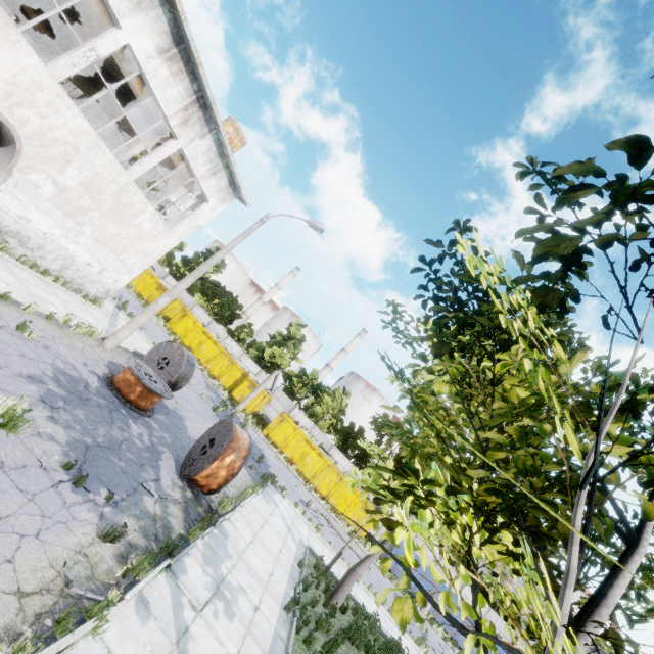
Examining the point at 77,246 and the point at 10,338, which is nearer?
the point at 10,338

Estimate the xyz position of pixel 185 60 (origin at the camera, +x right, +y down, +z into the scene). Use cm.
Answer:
(-534, -1005, 1234)

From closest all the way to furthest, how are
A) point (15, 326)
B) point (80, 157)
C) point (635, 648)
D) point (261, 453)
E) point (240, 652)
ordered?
point (635, 648)
point (240, 652)
point (15, 326)
point (80, 157)
point (261, 453)

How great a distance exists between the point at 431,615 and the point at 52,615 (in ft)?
90.0

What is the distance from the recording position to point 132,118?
20.5 meters

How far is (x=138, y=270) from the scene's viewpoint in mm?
17641

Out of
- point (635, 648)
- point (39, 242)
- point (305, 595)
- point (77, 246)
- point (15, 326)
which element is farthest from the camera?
point (77, 246)

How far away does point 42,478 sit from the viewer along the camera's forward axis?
550 cm

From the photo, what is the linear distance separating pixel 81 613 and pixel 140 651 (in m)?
1.01

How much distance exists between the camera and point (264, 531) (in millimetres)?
11547

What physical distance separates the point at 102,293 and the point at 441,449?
18.7 meters

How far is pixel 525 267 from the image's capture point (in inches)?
107

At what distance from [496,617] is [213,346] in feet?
119

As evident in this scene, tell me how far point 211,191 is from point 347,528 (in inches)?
1024

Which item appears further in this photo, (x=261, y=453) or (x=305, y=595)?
(x=261, y=453)

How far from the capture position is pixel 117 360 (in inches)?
516

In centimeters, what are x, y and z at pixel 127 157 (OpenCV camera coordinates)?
(-983, -832, 1609)

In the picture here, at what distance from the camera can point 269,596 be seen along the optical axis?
27.7 ft

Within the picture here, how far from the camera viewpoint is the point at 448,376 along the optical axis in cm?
350

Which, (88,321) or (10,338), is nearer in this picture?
(10,338)

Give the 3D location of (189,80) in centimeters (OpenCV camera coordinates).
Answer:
(-543, -975, 1292)

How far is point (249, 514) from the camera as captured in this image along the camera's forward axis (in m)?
11.7

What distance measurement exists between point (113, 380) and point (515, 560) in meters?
11.9
